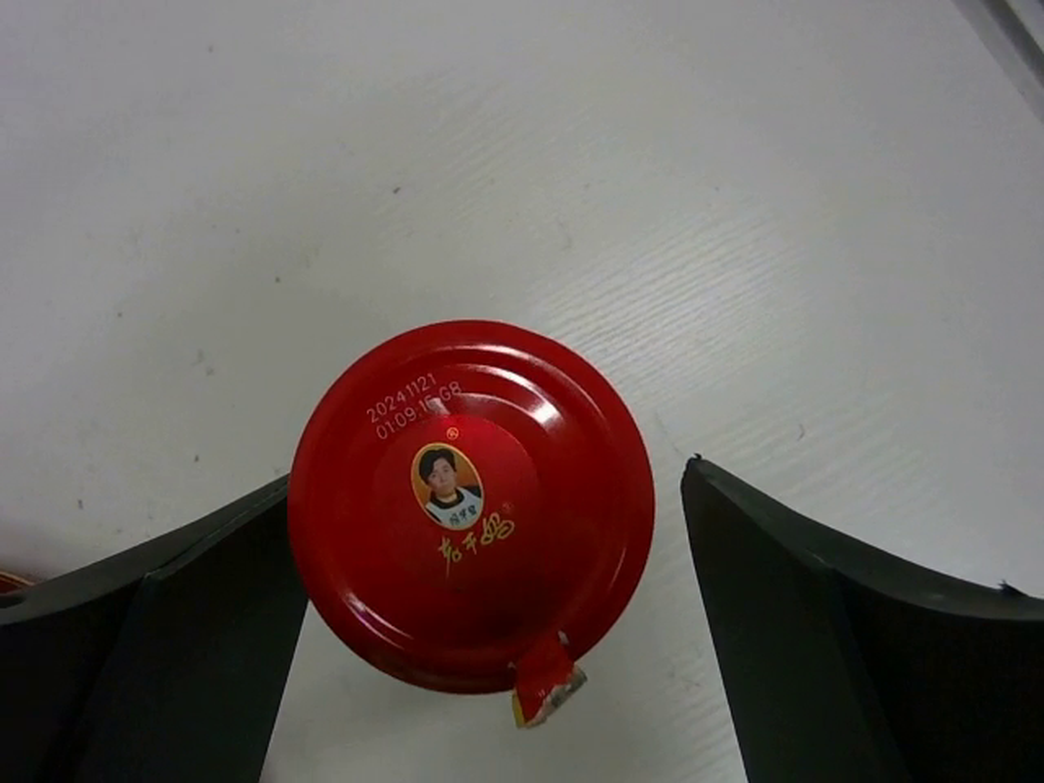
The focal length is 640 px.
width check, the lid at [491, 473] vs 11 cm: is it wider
no
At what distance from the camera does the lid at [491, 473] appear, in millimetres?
112 mm
